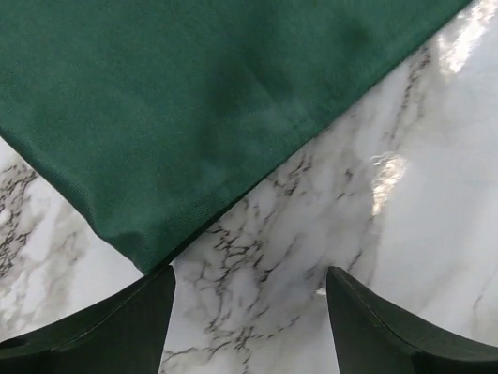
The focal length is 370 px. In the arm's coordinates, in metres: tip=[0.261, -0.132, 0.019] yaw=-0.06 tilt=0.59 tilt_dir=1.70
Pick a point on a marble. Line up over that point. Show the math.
Marble: pixel (428, 193)
Spot straight below the gripper: (251, 270)
Gap right in the image ~ 0.067 m
Gap up in the image ~ 0.033 m
Image right, in the arm's axes = (cos(yaw), sin(yaw)) = (cos(-0.06), sin(-0.06)) = (0.998, -0.060)
Image up, in the arm's axes = (-sin(yaw), cos(yaw)) = (0.060, 0.998)
Move = gap right * image right + gap up * image up = 0.067 * (0.998, -0.060) + 0.033 * (0.060, 0.998) = (0.069, 0.029) m
New position = tip + move = (0.261, -0.132) + (0.069, 0.029) = (0.330, -0.103) m
Distance to move = sqrt(0.069**2 + 0.029**2) = 0.075 m
Lined up before the move (within 0.02 m)? 0.075 >= 0.02, so no
